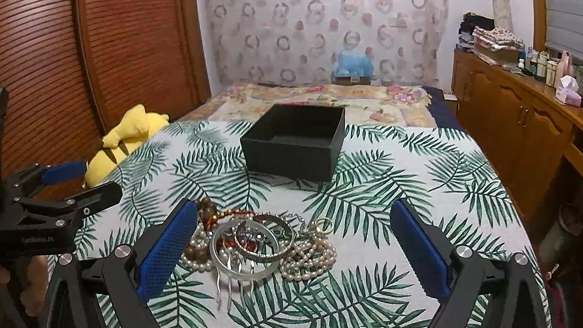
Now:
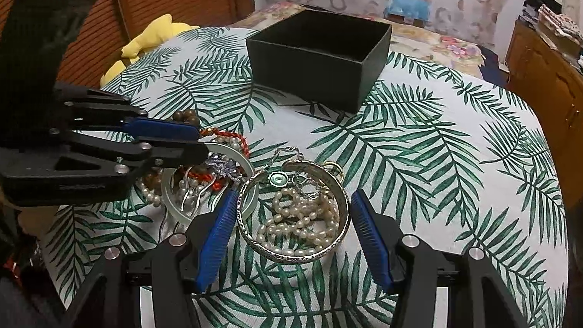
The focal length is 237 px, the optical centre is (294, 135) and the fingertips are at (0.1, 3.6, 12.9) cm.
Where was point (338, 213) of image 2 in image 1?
[327, 245]
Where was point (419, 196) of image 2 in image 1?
[387, 225]
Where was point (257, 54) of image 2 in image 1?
[249, 150]
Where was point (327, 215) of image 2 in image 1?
[319, 248]
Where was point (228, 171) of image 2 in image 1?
[255, 237]
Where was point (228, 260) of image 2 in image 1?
[272, 294]
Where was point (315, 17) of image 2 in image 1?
[282, 110]
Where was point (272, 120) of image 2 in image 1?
[272, 197]
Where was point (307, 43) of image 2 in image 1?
[280, 132]
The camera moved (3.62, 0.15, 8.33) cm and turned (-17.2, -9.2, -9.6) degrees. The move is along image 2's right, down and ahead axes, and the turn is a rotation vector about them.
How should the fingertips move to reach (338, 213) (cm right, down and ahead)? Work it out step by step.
Match in image 1: (327, 245)
Lens distortion: too large to triangulate
Depth by eye ≈ 14.4 cm
Right of the camera ≈ 2.8 cm
Down from the camera ≈ 5.0 cm
From the fingertips = (right, down, depth) - fingertips = (2.8, 5.0, 14.4) - (0.1, 3.6, 12.9) = (2.7, 1.4, 1.5) cm
If I closed now, would that point be between the fingertips? maybe
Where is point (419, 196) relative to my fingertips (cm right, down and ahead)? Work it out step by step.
Match in image 1: (387, 225)
Lens distortion: too large to triangulate
Depth by eye ≈ 15.6 cm
Right of the camera ≈ 9.4 cm
Down from the camera ≈ 4.6 cm
From the fingertips = (right, down, depth) - fingertips = (9.4, 4.6, 15.6) - (0.1, 3.6, 12.9) = (9.3, 1.0, 2.7) cm
If I closed now, would that point be between the fingertips? no
